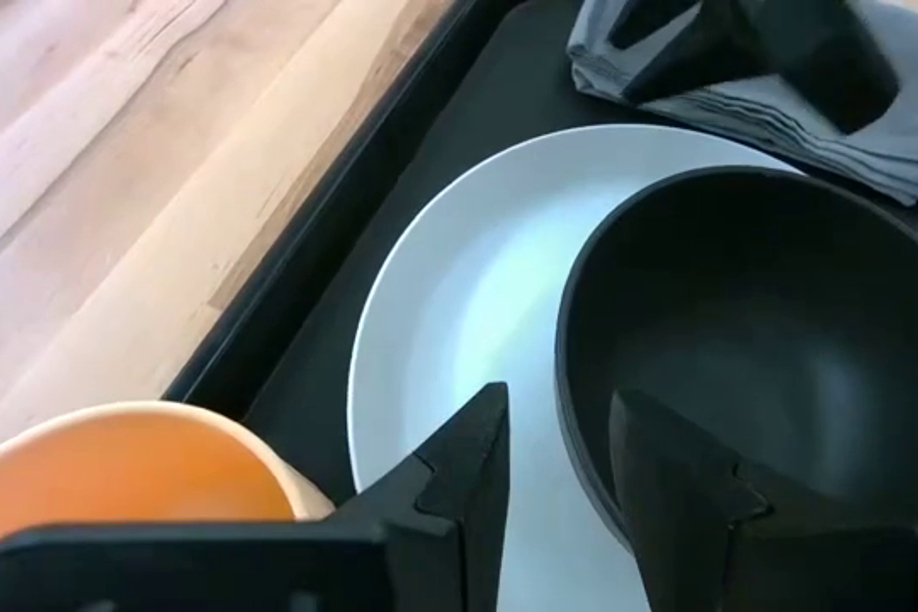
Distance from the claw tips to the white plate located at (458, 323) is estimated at 5 inches.
